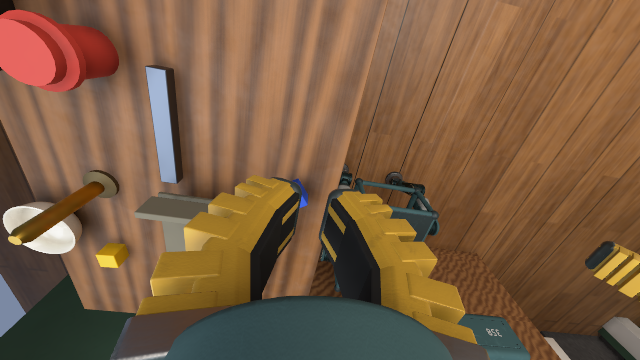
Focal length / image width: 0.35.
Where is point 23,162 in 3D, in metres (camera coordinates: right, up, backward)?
(-0.553, 0.033, -0.447)

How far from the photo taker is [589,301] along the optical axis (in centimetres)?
200.8

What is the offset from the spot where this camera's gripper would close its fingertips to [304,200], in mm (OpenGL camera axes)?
(-25, -19, -343)

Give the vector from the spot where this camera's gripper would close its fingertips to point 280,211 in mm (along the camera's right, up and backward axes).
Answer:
(-11, 8, 21)

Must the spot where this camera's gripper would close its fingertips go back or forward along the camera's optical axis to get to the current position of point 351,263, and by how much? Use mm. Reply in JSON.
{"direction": "back", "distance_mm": 23}

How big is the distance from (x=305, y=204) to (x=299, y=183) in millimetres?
43

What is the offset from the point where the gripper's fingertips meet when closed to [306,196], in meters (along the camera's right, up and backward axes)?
(-0.022, -0.013, -0.363)

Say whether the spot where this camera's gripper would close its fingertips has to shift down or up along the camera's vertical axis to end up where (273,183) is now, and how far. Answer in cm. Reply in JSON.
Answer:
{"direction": "up", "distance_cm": 1.9}

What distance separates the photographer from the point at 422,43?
105.5 centimetres

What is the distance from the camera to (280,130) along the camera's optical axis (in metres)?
0.43

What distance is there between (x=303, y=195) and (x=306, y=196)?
18mm

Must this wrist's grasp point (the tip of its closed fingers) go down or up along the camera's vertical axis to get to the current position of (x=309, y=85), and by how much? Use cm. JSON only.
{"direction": "up", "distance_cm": 17.6}

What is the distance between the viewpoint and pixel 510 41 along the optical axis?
3.481ft

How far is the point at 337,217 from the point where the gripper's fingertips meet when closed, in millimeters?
16

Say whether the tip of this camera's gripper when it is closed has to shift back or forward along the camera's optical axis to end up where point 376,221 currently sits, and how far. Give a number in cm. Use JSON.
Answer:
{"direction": "back", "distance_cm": 1.9}

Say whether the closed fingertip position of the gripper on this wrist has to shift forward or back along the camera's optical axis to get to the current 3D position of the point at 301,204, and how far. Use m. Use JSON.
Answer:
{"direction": "forward", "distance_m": 0.348}

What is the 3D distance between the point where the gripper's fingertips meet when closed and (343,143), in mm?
345

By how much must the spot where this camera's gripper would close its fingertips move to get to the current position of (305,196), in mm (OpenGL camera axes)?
(-24, -12, -356)

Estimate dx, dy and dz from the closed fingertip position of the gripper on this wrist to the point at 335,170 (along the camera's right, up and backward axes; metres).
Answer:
(0.035, 0.039, -0.356)
